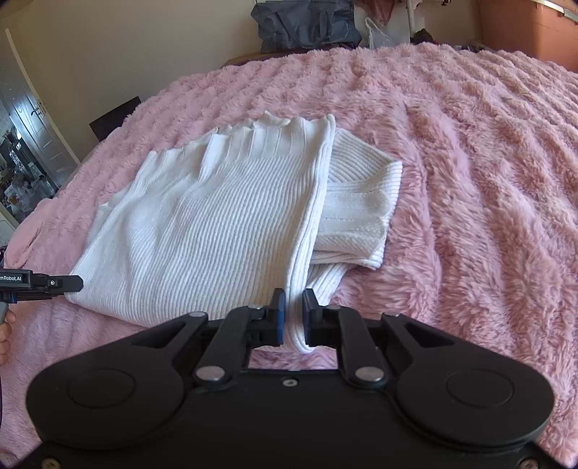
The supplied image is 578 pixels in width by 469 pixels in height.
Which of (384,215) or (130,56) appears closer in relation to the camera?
(384,215)

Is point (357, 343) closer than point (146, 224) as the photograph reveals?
Yes

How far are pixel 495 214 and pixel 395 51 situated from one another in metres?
0.617

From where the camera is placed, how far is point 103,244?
28.1 cm

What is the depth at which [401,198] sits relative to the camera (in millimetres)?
224

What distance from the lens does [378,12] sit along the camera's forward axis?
1014 mm

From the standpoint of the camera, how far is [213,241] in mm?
225

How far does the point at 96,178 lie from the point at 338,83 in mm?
511

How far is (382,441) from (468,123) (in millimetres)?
371

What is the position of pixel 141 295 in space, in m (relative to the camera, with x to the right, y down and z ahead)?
(-0.133, 0.056, 0.211)

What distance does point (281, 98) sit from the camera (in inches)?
17.15

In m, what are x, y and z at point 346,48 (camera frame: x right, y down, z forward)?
(0.291, -0.941, 1.117)

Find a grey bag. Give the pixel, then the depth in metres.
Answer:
[304,22], 1.026 metres

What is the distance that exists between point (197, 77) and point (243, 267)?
765 mm

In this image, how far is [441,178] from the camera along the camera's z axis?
0.232 metres

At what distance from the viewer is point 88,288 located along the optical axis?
0.784ft

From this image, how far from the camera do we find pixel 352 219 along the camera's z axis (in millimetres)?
215

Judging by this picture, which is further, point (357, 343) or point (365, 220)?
point (365, 220)
